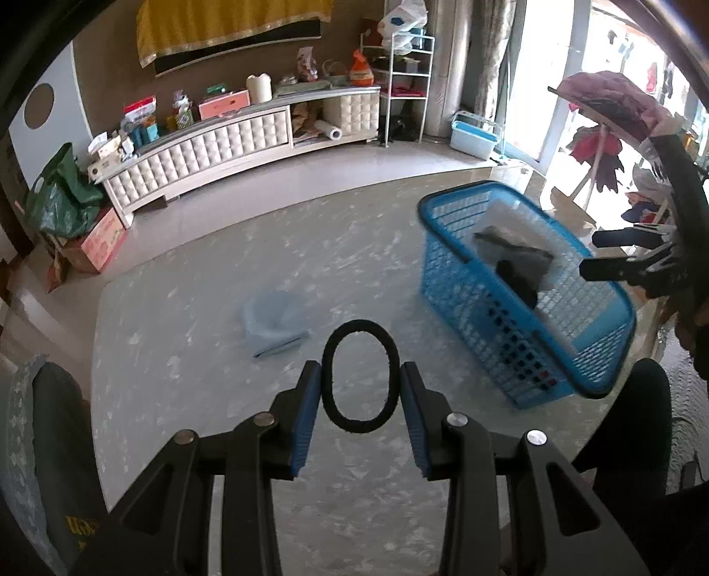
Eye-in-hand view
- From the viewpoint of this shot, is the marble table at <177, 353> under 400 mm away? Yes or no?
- yes
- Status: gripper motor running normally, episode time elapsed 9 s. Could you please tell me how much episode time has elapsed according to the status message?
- The elapsed episode time is 9 s.
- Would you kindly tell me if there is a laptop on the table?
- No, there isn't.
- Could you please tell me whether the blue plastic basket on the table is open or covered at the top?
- Open at the top
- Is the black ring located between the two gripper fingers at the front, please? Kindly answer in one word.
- Yes
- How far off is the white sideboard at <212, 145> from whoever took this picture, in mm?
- 1106 mm
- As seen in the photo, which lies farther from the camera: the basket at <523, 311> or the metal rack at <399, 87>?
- the metal rack
